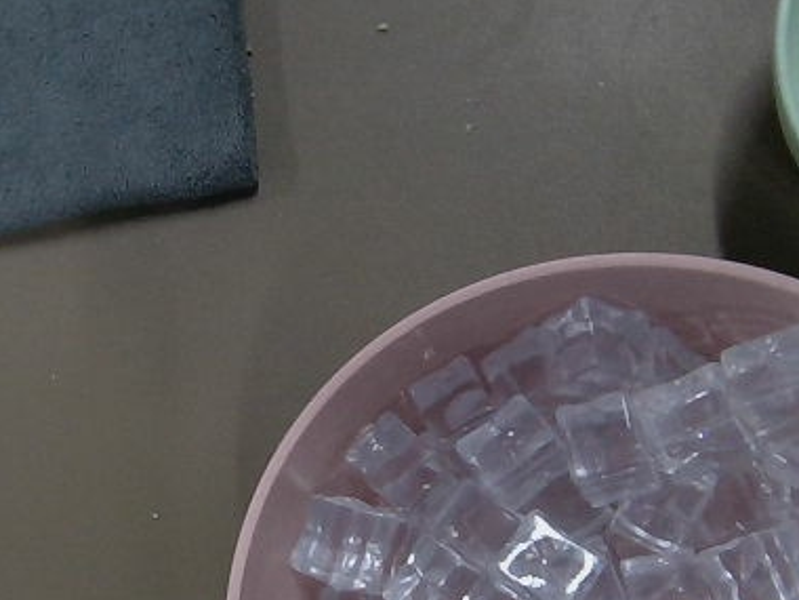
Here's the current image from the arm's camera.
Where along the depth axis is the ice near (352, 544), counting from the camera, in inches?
11.2
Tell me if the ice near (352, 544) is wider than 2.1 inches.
nope
